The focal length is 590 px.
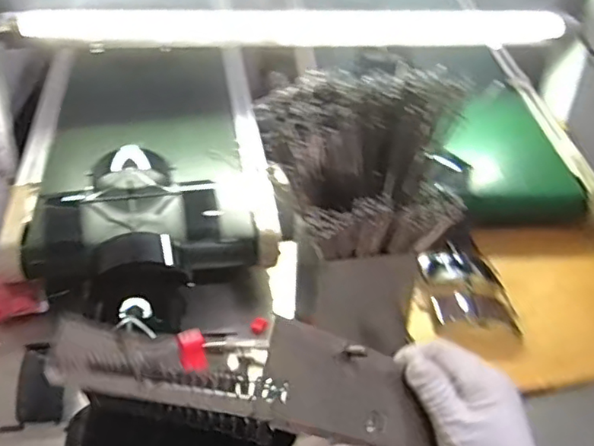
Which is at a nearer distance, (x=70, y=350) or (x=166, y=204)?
(x=70, y=350)

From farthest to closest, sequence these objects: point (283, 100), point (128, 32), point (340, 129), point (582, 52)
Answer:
1. point (582, 52)
2. point (128, 32)
3. point (283, 100)
4. point (340, 129)

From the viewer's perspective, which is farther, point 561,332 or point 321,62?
point 321,62

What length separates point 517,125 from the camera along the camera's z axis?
1389mm

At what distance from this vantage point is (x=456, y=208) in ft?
2.659

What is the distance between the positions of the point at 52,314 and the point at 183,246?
0.261m

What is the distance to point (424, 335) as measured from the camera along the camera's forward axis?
3.253 feet

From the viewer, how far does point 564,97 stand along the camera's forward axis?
4.930 ft

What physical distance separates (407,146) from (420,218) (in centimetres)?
9.6

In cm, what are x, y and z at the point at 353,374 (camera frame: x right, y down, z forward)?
(3.4, 9.4, 37.0)

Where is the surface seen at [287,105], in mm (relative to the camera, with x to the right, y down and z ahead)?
(-14, -153, 771)

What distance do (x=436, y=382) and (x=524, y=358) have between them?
0.643 metres

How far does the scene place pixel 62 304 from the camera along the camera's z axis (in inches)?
39.63

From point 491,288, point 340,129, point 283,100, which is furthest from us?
point 491,288

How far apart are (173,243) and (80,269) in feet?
0.542

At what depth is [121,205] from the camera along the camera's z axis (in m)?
1.019

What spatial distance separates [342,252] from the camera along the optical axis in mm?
845

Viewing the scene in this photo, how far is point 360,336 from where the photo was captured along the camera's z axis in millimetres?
1001

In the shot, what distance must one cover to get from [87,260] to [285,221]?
0.356 metres

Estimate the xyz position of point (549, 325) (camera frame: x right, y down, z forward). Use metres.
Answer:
(0.445, 0.181, 1.081)

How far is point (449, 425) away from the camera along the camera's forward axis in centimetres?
38.9

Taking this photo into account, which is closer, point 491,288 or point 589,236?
point 491,288

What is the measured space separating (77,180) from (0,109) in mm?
264
